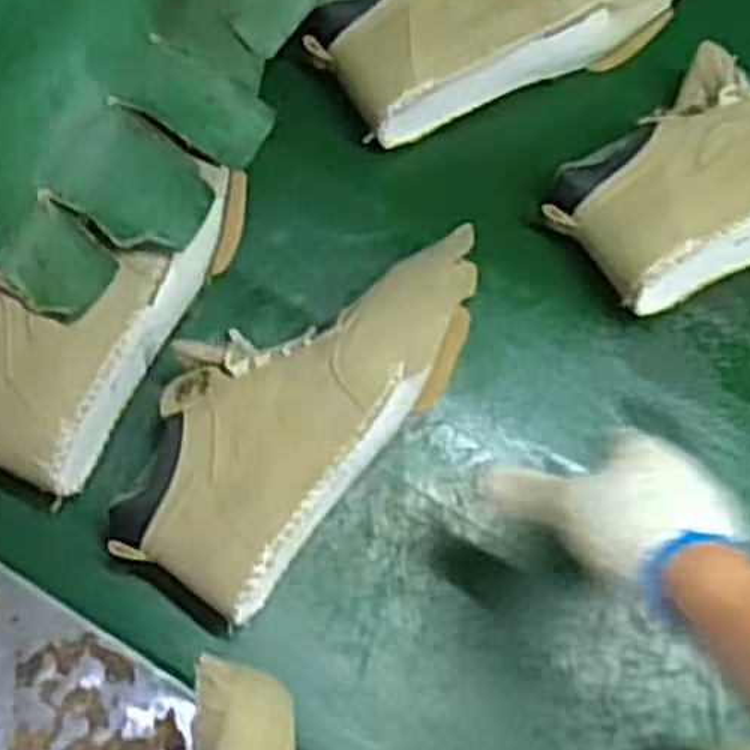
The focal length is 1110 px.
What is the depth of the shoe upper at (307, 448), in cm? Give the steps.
Edge pixels: (474, 228), (169, 594)
Physical span ≈ 32.2 cm
Span in the image = sqrt((474 - 169)^2 + (594 - 228)^2) = 476 px
Distance from the camera = focal length * physical span / span in the image = 1110 * 32.2 / 476 = 75.1 cm
